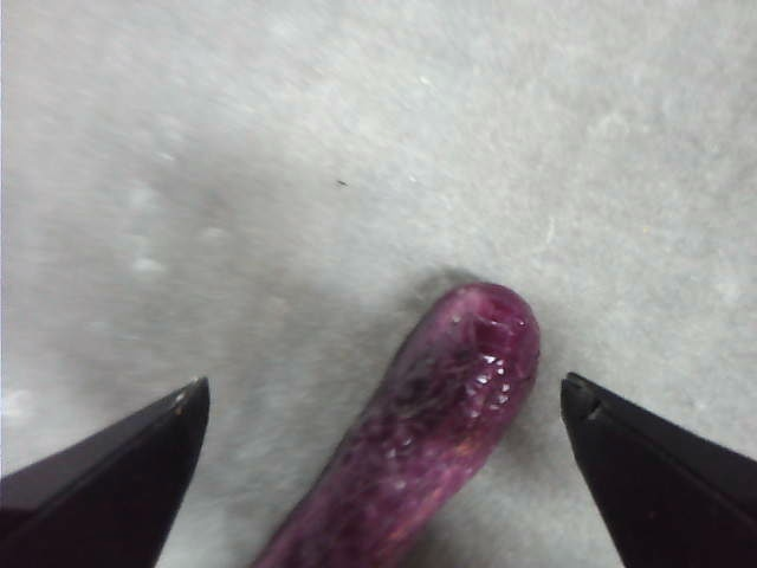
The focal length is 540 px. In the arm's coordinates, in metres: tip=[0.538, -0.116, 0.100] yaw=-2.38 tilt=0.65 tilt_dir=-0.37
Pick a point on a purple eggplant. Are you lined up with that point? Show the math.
Purple eggplant: at (458, 379)
Spot straight below the gripper: (430, 412)
Gap right in the picture ≈ 0.009 m
Gap up in the picture ≈ 0.009 m
Picture right, in the arm's axes = (cos(yaw), sin(yaw)) = (cos(-2.38), sin(-2.38)) = (-0.724, -0.690)
Picture up, in the arm's axes = (-sin(yaw), cos(yaw)) = (0.690, -0.724)
Move = gap right × picture right + gap up × picture up = 0.009 × (-0.724, -0.690) + 0.009 × (0.690, -0.724) = (0.000, -0.013) m
Goal = tip + move = (0.538, -0.116) + (0.000, -0.013) = (0.538, -0.129) m
Length of the move = √(0.000² + (-0.013)²) = 0.013 m
Lined up (within 0.02 m)? 0.013 < 0.02, so yes
